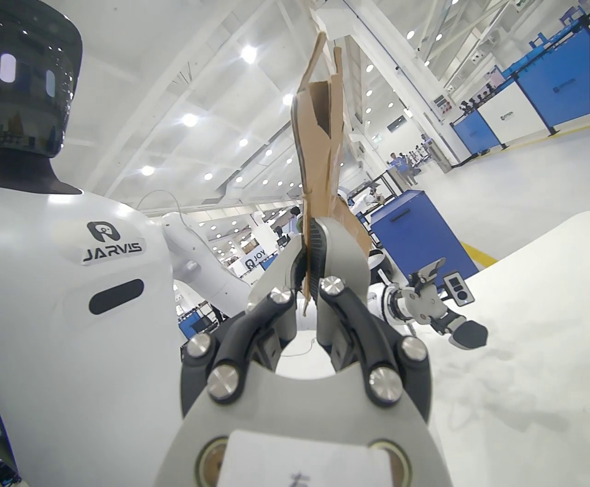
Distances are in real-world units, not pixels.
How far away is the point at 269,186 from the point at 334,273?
6603 millimetres

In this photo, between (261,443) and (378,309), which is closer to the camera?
(261,443)

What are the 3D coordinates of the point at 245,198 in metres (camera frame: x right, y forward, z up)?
(-1.514, 6.508, 0.884)

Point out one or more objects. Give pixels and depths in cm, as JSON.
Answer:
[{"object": "carton", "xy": [319, 138], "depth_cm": 11.7}]

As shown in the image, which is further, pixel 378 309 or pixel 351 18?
pixel 351 18

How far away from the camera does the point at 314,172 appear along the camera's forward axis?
118 mm

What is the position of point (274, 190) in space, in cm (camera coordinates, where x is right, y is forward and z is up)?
(-67.8, 658.8, 112.5)

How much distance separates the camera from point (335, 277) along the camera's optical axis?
0.088 m

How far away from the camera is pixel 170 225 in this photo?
471 mm

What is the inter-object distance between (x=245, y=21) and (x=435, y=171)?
514.8 centimetres

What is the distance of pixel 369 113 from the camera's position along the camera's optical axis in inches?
237.80

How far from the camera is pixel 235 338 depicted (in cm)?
7.0

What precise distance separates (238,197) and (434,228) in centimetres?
581.0

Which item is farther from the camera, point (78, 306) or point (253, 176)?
point (253, 176)

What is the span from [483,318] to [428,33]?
265.33 inches

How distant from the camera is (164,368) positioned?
279mm

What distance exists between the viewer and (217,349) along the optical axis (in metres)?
0.071

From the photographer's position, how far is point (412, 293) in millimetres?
410
